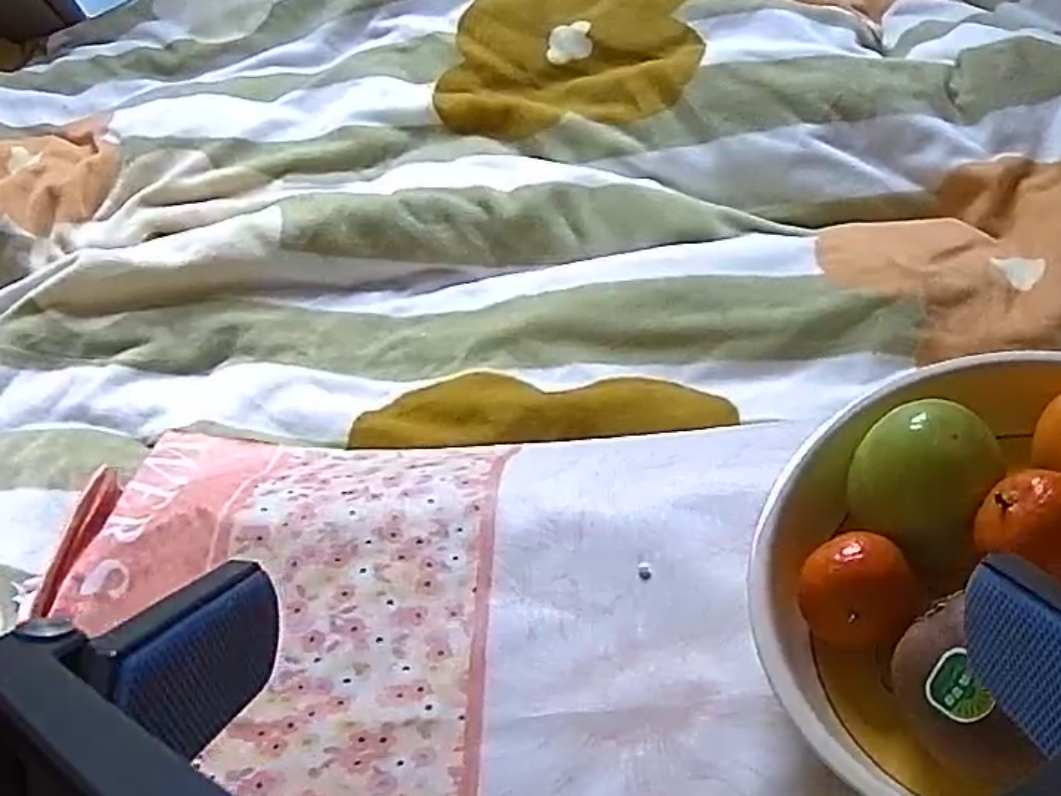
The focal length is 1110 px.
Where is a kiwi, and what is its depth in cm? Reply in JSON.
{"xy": [943, 705], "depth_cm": 28.6}
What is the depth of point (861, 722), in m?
0.320
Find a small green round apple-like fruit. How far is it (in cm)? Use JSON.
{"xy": [927, 465], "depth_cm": 33.8}
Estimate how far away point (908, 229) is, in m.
0.794
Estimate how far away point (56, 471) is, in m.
0.745
